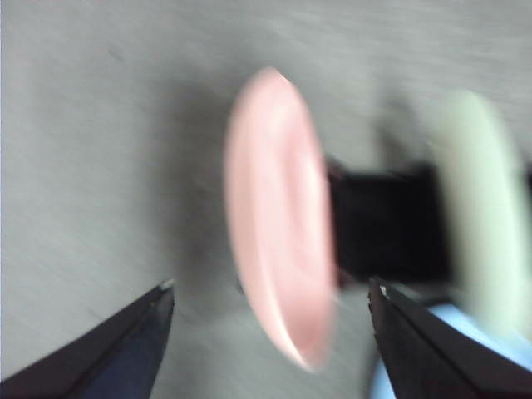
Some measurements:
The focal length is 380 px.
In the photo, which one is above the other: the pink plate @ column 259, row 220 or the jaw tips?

the pink plate @ column 259, row 220

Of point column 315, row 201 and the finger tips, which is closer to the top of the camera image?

point column 315, row 201

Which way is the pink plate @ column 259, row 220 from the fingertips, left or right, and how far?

left by 0.3 inches

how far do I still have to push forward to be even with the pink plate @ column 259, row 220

roughly 3.2 inches

